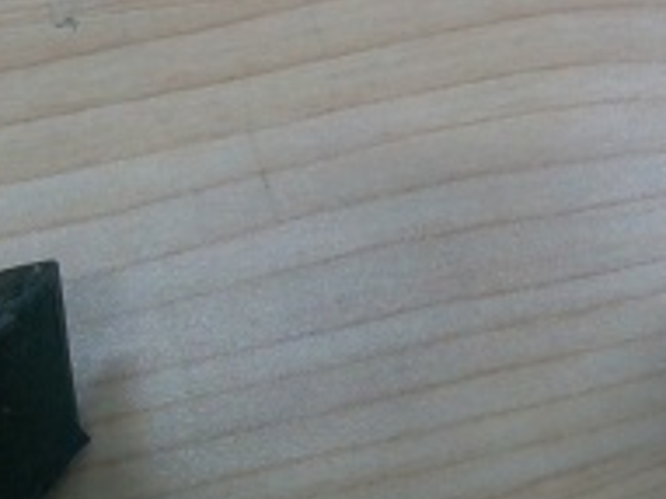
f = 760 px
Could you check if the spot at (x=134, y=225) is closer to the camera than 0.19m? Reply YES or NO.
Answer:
YES
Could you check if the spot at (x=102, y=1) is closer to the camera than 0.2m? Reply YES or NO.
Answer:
YES
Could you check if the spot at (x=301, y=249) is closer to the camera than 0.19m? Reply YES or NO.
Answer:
YES
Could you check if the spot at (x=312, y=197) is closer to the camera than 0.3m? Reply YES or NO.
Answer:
YES
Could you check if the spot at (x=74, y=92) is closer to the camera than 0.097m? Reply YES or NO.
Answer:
NO
